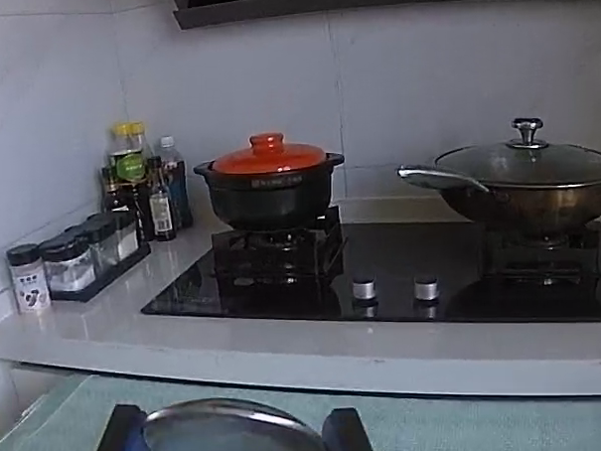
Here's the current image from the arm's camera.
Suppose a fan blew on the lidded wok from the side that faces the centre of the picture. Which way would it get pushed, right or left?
Right
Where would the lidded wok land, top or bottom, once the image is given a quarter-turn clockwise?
Bottom
